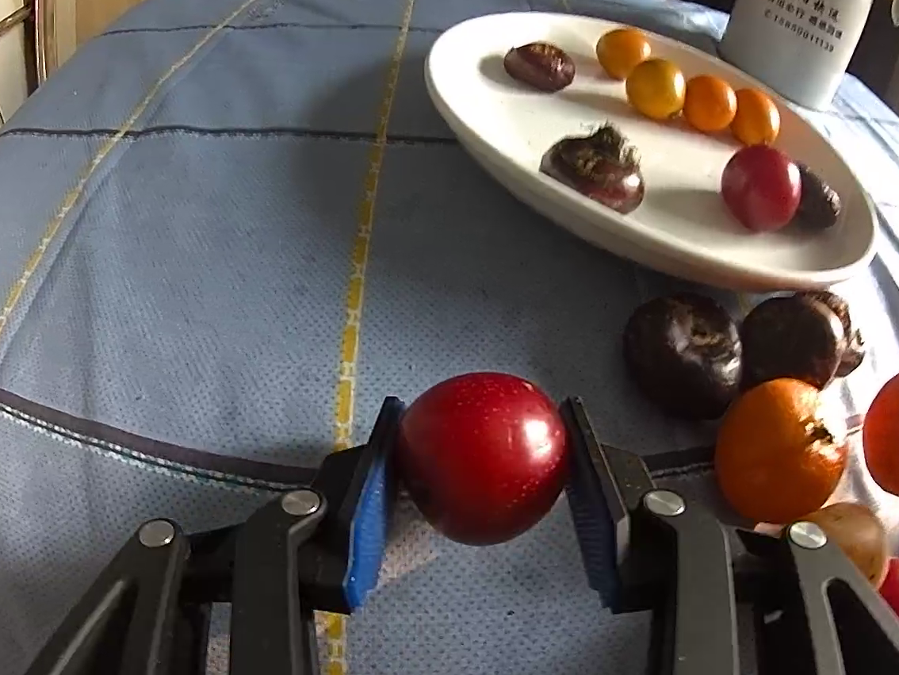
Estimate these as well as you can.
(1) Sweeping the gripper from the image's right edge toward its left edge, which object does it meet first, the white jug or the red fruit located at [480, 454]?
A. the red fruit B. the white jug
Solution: B.
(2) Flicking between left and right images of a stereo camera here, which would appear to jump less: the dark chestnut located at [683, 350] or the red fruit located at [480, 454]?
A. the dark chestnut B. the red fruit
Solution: A.
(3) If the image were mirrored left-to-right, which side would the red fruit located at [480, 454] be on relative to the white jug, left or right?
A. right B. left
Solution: A.
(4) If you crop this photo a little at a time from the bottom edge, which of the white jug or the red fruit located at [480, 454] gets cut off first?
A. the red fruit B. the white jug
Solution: A.
